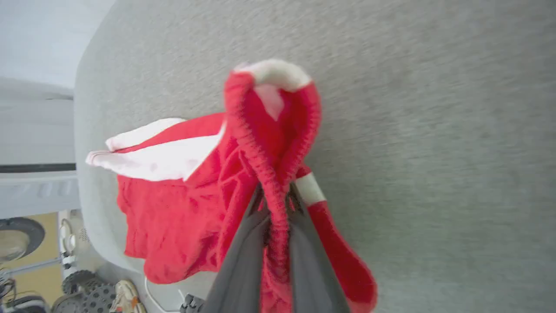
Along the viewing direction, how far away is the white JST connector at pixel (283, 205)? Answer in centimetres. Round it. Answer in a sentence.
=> I can't answer that: there isn't a white JST connector in the photo.
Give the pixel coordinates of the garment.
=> (173, 209)
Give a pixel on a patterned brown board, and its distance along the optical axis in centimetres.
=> I can't tell, because I don't see any patterned brown board.
